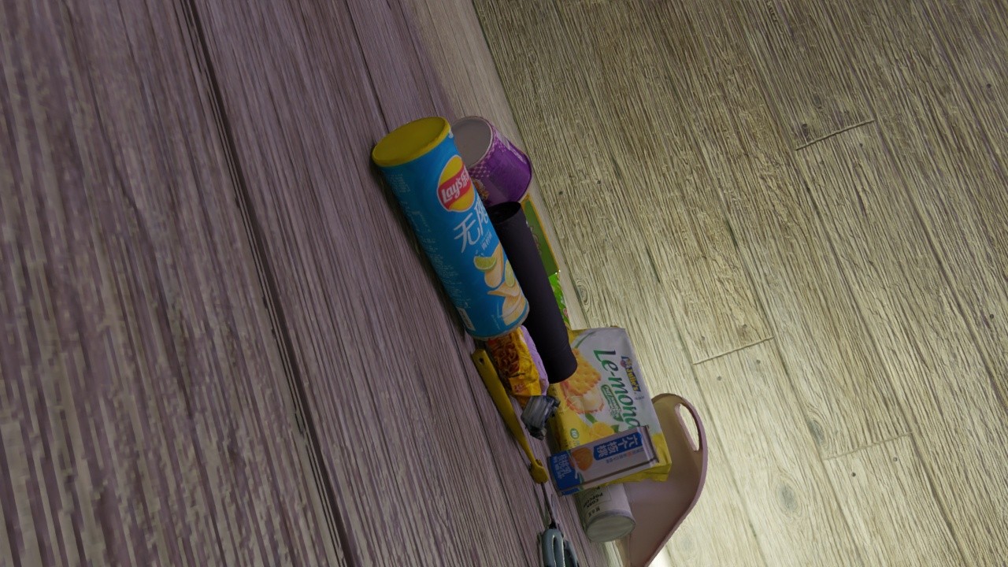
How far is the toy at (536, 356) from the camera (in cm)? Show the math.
Edge pixels: (522, 325), (545, 394)
Real size across the line of sight ≈ 8.9 cm
Apparent size = sqrt((545 - 522)^2 + (394 - 325)^2) = 73 px
Focal length ≈ 720 px
Depth = focal length * real size / apparent size = 720 * 8.9 / 73 = 87.8 cm
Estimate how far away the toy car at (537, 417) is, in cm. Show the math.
Edge pixels: (549, 395), (532, 436)
Real size across the line of sight ≈ 4.8 cm
Apparent size = sqrt((549 - 532)^2 + (436 - 395)^2) = 44 px
Depth = focal length * real size / apparent size = 720 * 4.8 / 44 = 78.5 cm
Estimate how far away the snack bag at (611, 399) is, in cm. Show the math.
Edge pixels: (611, 327), (611, 483)
Real size across the line of sight ≈ 22.6 cm
Apparent size = 483 - 327 = 156 px
Depth = focal length * real size / apparent size = 720 * 22.6 / 156 = 104.3 cm
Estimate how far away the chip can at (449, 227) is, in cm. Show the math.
Edge pixels: (403, 124), (507, 333)
Real size across the line of sight ≈ 21.6 cm
Apparent size = sqrt((507 - 403)^2 + (333 - 124)^2) = 233 px
Depth = focal length * real size / apparent size = 720 * 21.6 / 233 = 66.7 cm
